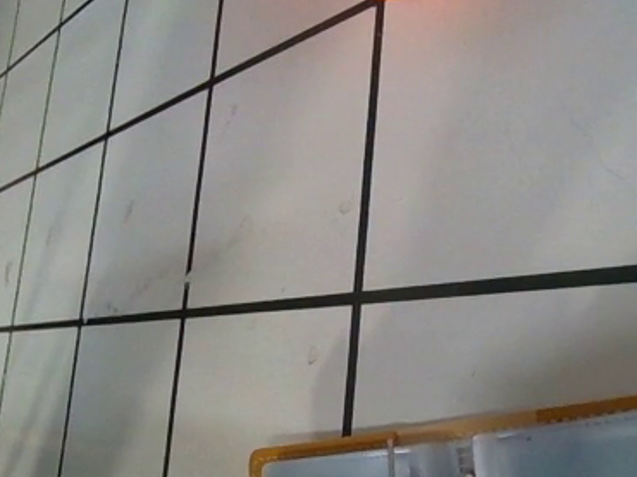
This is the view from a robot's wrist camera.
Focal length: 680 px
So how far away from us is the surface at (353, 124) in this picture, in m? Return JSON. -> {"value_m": 0.224}
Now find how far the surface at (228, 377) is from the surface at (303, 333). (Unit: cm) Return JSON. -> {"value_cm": 4.3}
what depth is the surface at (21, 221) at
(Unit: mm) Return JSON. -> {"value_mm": 451}
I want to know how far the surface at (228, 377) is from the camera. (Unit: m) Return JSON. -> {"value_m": 0.245}
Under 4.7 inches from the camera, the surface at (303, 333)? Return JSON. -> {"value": false}
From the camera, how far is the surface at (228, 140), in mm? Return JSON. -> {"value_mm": 281}
